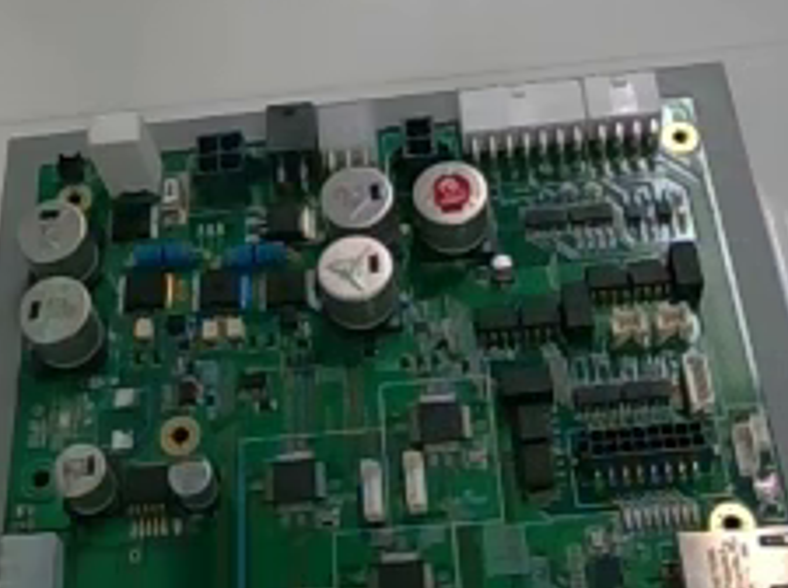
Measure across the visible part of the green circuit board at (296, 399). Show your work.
Actual size ~ 16.9 cm
Edge pixels: (14, 415), (756, 375)
Apparent size = sqrt((756 - 14)**2 + (415 - 375)**2) = 743 px
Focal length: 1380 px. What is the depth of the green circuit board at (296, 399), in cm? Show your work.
Distance = focal length * actual size / apparent size = 1380 * 16.9 / 743 = 31.4 cm
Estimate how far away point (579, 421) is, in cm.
30.3
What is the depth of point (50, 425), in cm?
32.4
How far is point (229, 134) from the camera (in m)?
0.35
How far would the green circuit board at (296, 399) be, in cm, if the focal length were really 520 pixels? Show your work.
Distance = focal length * actual size / apparent size = 520 * 16.9 / 743 = 11.8 cm
